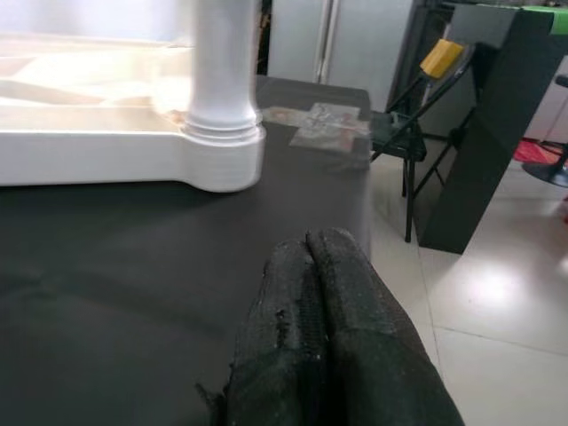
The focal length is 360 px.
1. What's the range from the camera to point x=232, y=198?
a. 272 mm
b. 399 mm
a
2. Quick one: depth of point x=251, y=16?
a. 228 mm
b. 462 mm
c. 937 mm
a
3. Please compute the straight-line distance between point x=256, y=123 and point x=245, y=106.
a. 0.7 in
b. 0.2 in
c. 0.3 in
a
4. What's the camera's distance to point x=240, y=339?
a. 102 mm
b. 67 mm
b
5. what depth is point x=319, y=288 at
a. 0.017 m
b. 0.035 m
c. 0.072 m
c
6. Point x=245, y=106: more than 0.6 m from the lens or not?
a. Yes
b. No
b
